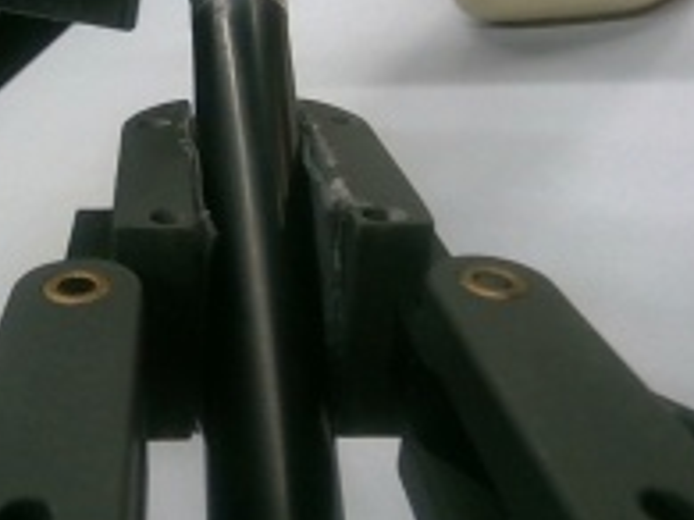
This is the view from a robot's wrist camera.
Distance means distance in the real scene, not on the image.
The spot at pixel (44, 130) and the spot at pixel (30, 226) sit about 3.7 inches from each other.
The distance from the camera to the spot at pixel (44, 130) exceeds that to the spot at pixel (30, 226) by 2.9 inches.
From the viewpoint of this photo, the spot at pixel (407, 247) is 2.8 inches away.
Checking the spot at pixel (33, 154) against the spot at pixel (290, 194), the farther from the camera turns out to be the spot at pixel (33, 154).
